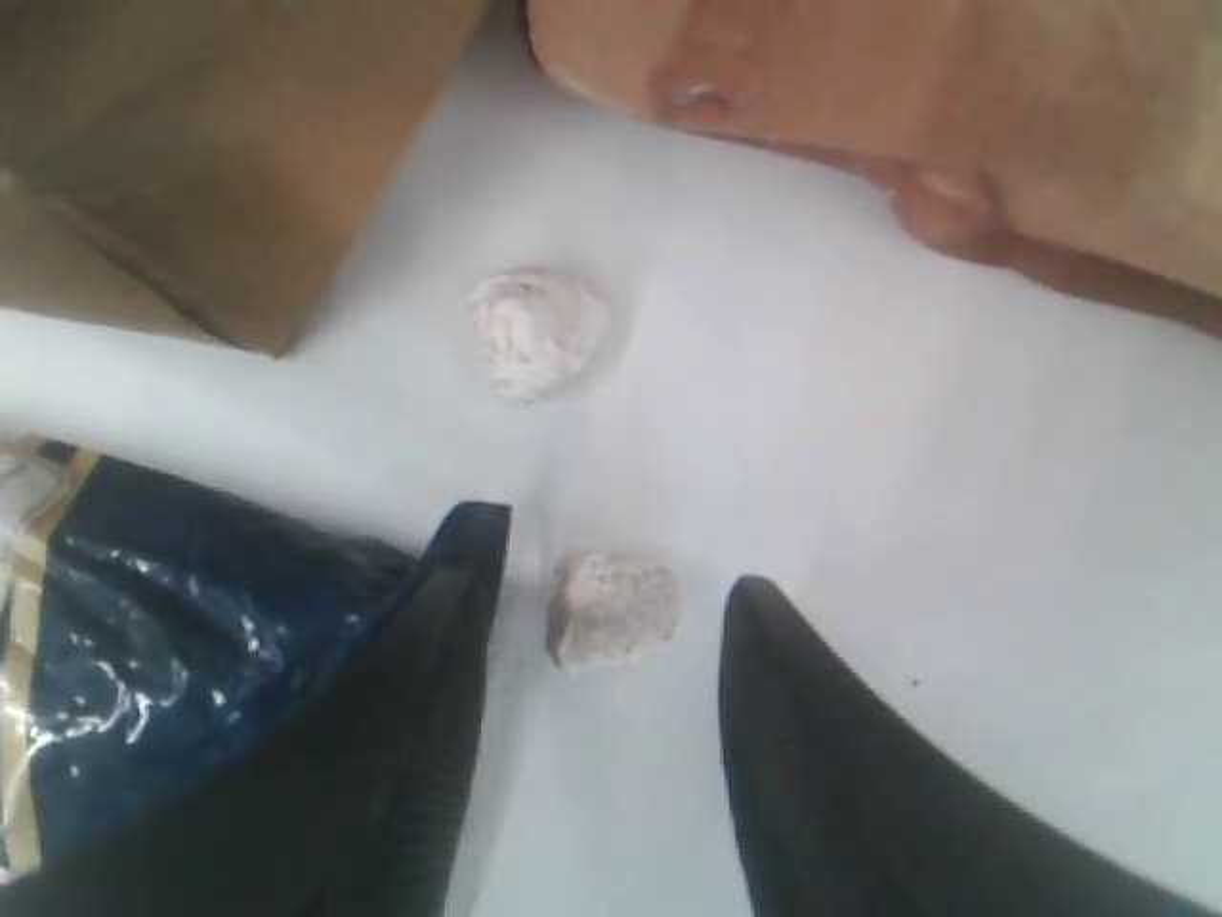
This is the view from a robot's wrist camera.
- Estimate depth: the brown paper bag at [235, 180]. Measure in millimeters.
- 112 millimeters
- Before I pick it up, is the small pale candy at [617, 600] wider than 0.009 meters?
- yes
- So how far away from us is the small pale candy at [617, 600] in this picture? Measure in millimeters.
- 141 millimeters
